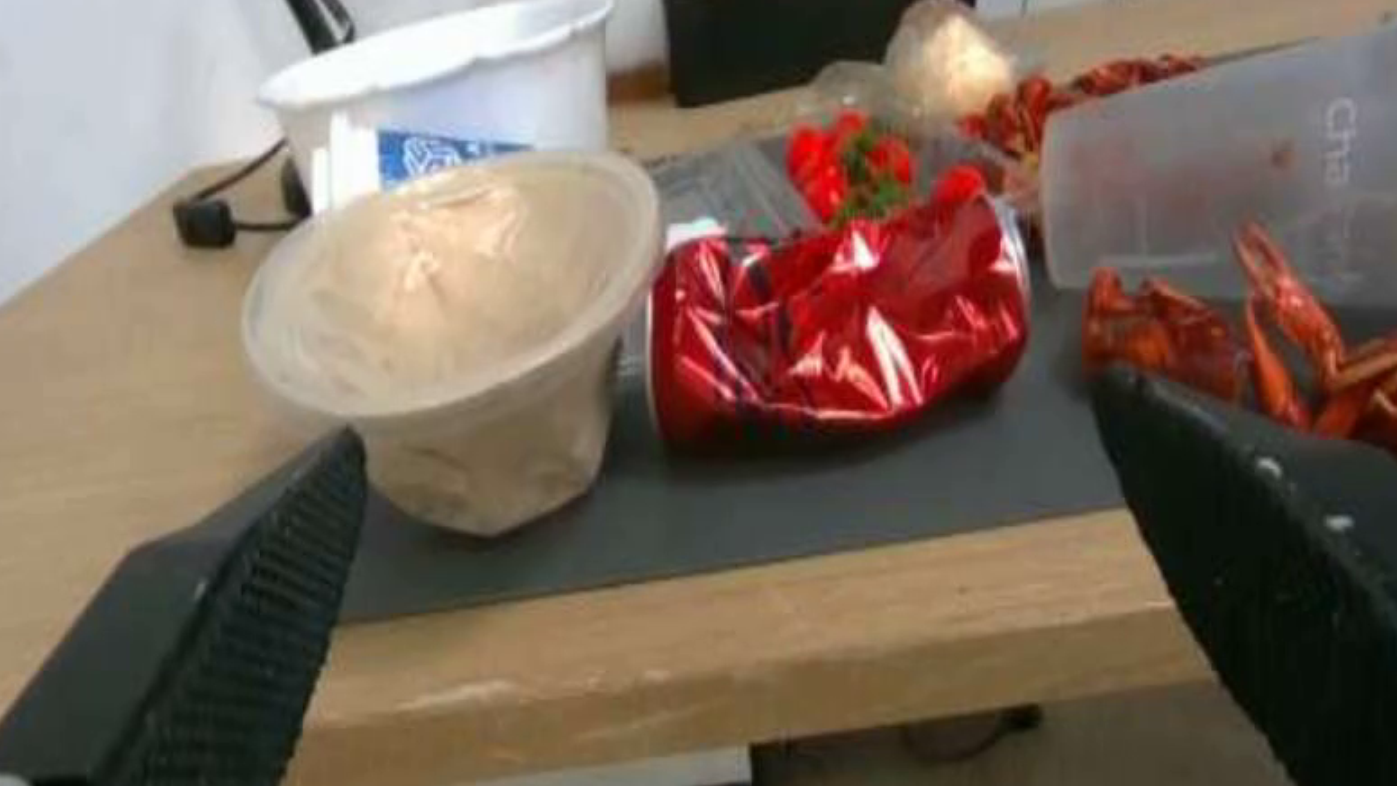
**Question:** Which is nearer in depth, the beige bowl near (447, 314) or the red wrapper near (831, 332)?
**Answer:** The red wrapper

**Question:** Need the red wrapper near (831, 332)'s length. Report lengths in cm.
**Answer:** About 12.5 centimetres

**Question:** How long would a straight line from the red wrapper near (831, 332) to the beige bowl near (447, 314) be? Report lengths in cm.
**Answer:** About 16.3 centimetres

